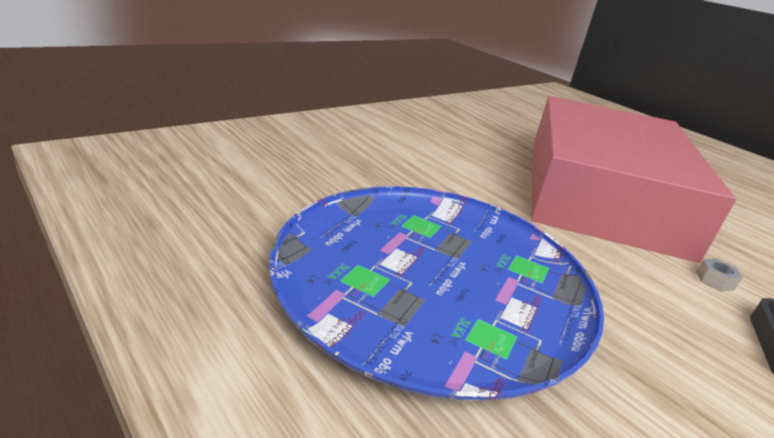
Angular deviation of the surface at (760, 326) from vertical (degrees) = 0
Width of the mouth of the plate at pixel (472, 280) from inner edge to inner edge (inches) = 8.8
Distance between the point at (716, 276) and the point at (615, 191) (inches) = 4.0
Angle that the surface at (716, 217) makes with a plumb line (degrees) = 0
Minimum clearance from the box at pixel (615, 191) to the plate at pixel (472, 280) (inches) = 1.2
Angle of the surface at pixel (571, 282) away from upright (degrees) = 64
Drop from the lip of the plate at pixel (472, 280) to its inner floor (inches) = 0.5
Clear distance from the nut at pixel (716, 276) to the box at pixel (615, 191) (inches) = 0.4
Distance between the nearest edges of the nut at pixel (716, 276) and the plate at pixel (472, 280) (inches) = 4.5
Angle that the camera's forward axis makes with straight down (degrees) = 60
